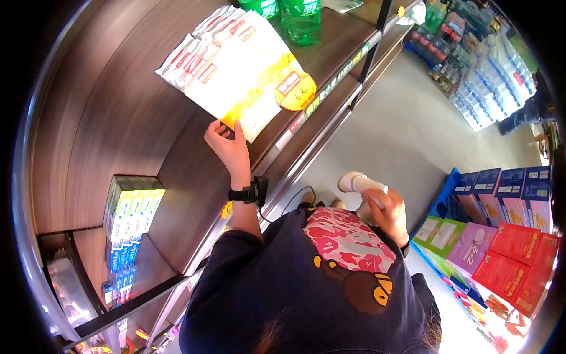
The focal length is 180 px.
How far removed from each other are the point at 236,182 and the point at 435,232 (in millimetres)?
1229

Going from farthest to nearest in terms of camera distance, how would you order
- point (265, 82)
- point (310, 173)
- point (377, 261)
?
point (310, 173)
point (265, 82)
point (377, 261)

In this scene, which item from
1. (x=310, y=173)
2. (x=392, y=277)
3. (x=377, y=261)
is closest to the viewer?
(x=392, y=277)

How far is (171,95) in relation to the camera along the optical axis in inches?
15.23

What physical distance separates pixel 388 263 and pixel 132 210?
2.188 ft

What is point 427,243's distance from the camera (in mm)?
910

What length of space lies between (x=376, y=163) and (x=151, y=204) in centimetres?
135.9

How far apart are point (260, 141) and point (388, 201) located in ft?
1.149

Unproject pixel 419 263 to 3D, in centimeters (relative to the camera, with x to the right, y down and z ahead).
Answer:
(110.4, 62.3, 115.2)

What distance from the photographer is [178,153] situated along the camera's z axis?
1.682 ft

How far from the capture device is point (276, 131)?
46.7 centimetres

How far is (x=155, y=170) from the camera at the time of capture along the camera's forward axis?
515mm

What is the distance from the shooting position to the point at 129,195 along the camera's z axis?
0.374 meters

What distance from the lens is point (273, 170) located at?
89.1 centimetres

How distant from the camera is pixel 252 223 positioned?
39.1cm

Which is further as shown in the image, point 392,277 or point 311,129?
point 311,129

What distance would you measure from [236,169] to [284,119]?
0.203 meters

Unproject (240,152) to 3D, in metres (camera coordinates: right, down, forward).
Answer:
(-0.101, -0.076, 0.362)

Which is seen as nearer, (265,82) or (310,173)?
(265,82)

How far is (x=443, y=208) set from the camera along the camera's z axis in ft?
3.498

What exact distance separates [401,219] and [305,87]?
0.411 m

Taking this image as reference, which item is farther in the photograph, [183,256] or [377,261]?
[183,256]

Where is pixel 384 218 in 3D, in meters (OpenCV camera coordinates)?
(0.200, 0.060, 0.337)
